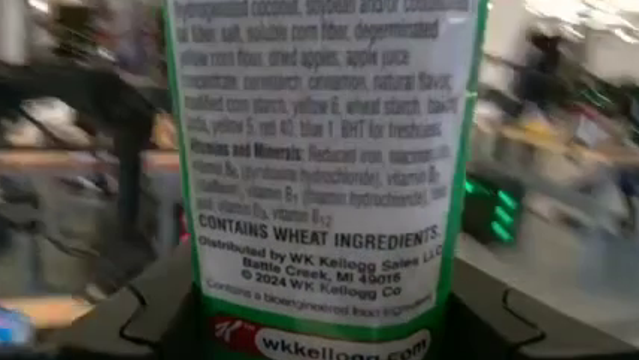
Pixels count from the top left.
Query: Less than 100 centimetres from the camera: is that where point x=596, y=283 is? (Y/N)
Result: N
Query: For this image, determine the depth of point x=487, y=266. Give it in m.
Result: 3.399 metres
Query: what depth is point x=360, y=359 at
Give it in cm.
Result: 7.3 centimetres
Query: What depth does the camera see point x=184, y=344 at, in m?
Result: 0.069 metres
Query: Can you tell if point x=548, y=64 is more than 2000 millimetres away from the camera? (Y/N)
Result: Y
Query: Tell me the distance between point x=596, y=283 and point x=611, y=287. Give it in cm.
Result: 8.2 centimetres
